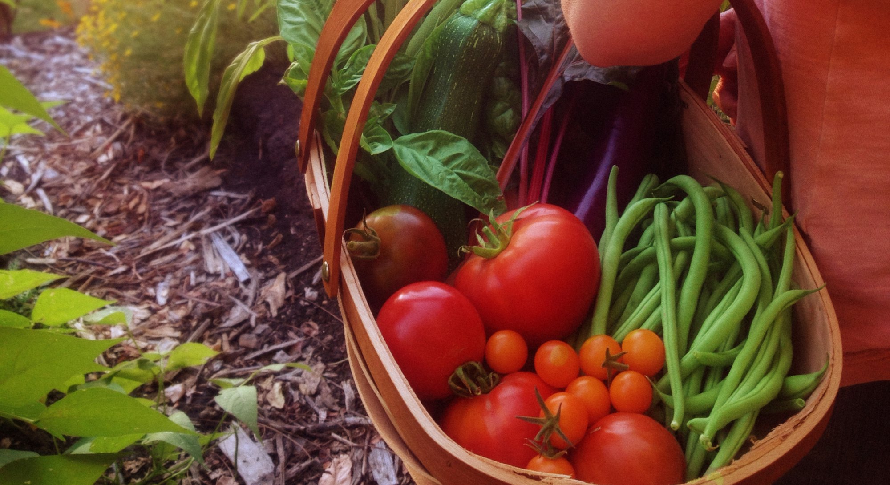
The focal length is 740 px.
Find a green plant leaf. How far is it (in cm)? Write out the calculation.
Pixel: (102, 415)
Endpoints: (42, 414), (193, 431)
Size in the image = √((193 − 42)² + (431 − 414)²) = 152 px
Physical size ≈ 7.6 cm
Depth = focal length × physical size ÷ size in the image = 740 × 7.6 ÷ 152 = 37.0 cm
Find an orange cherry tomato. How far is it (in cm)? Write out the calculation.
Pixel: (567, 418)
Endpoints: (563, 391), (571, 445)
Size in the image = √((571 − 563)² + (445 − 391)²) = 55 px
Physical size ≈ 2.7 cm
Depth = focal length × physical size ÷ size in the image = 740 × 2.7 ÷ 55 = 36.3 cm
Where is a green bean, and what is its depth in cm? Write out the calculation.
Pixel: (669, 309)
Endpoints: (660, 204), (678, 426)
Size in the image = √((678 − 660)² + (426 − 204)²) = 223 px
Physical size ≈ 12.4 cm
Depth = focal length × physical size ÷ size in the image = 740 × 12.4 ÷ 223 = 41.1 cm
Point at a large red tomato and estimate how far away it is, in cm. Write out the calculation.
Pixel: (534, 275)
Endpoints: (482, 316), (587, 230)
Size in the image = √((587 − 482)² + (316 − 230)²) = 136 px
Physical size ≈ 7.9 cm
Depth = focal length × physical size ÷ size in the image = 740 × 7.9 ÷ 136 = 43.0 cm
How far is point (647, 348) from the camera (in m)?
0.398
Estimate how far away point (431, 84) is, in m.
0.564
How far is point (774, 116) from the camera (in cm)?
40.5
